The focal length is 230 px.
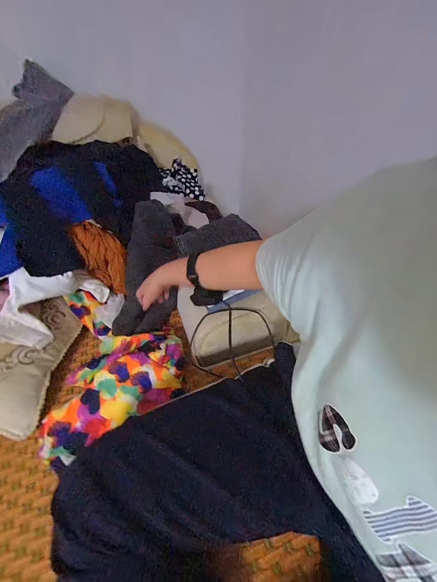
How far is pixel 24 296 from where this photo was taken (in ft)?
1.95

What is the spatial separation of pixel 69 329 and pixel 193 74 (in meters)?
1.18

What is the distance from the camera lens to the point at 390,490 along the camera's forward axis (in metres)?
0.17

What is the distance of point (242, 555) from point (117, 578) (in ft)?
0.65

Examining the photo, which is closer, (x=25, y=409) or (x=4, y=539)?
(x=4, y=539)

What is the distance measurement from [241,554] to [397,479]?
15.66 inches

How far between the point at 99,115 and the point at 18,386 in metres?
1.22

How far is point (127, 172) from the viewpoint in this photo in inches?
37.89

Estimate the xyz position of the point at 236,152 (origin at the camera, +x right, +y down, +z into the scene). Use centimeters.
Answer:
(11.7, -88.3, 148.0)

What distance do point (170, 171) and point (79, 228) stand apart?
691 mm

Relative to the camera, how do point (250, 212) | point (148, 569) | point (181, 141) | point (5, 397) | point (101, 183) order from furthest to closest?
point (250, 212) > point (181, 141) > point (101, 183) > point (5, 397) > point (148, 569)

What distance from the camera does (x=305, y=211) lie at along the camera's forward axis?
1.71 m

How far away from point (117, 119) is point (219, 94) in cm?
50.7

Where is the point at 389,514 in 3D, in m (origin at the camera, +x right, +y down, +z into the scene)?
(0.125, 0.164, 0.170)

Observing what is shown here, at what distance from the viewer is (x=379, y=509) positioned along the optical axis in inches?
6.85

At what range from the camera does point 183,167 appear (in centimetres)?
117.7

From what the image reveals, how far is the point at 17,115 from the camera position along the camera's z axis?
105.1cm

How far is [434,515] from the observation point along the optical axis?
0.505 feet

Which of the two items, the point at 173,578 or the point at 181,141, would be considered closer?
the point at 173,578

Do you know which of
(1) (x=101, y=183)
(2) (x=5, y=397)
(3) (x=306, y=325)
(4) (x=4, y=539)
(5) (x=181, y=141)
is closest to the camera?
(3) (x=306, y=325)

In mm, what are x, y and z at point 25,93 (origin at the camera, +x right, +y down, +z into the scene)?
(-853, -873, 1027)

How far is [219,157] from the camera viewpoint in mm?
1542

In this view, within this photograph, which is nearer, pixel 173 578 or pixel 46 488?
pixel 173 578
